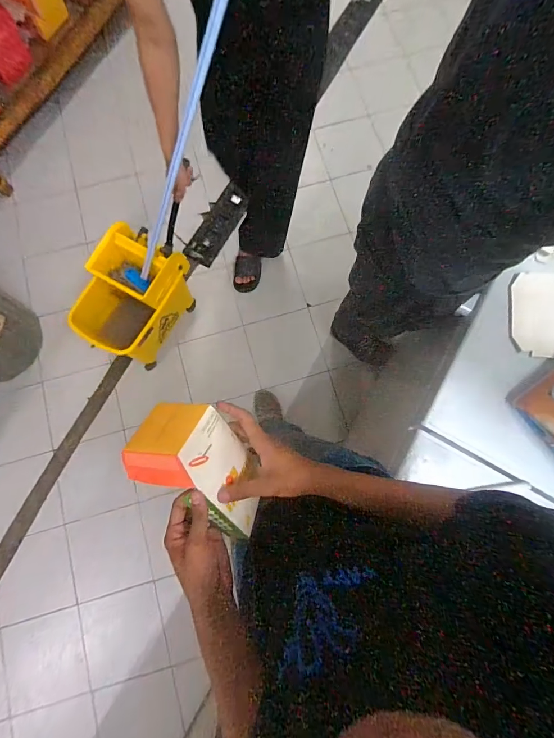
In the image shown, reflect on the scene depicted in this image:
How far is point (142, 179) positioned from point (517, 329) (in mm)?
1748

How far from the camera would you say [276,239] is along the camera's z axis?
5.038 feet

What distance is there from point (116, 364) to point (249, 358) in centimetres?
57.4

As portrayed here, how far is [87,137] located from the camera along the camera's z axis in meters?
1.774

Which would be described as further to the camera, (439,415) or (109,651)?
(109,651)

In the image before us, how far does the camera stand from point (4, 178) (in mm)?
1707

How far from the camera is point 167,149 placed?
0.947 m

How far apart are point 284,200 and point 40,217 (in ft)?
3.838

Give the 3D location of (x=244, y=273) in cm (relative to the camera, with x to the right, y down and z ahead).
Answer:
(-14.7, -42.5, 163.5)

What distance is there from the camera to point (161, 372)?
157.6cm

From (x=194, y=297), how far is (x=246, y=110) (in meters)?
0.738

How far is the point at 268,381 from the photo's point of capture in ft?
5.067

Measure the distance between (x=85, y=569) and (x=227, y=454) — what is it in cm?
136.6

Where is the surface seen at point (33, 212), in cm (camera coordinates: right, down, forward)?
(-113.5, -73.1, 171.2)

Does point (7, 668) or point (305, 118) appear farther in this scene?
point (7, 668)

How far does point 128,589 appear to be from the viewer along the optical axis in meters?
1.465

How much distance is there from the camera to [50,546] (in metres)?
1.475

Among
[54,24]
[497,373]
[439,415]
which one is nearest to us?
[497,373]

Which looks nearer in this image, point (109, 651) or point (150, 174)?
point (109, 651)

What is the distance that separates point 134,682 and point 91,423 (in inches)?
39.39

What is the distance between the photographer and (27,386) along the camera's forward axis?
5.108 ft

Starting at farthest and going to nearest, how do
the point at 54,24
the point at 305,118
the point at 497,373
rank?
1. the point at 54,24
2. the point at 305,118
3. the point at 497,373

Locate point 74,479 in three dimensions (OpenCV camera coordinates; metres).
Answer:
(-0.840, 0.460, 1.521)
